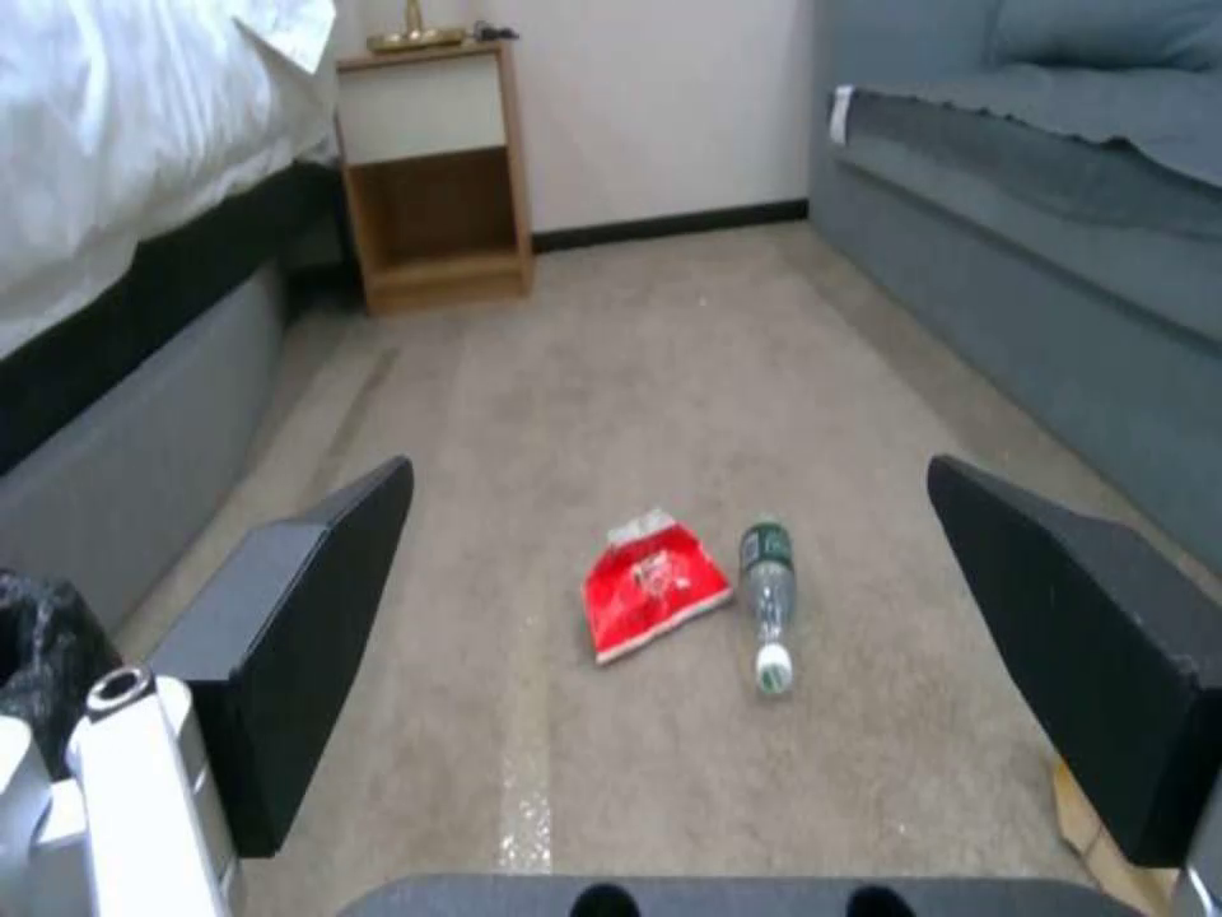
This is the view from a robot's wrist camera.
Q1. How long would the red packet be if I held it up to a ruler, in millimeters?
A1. About 144 millimetres.

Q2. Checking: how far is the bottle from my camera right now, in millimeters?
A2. It's about 651 millimetres away.

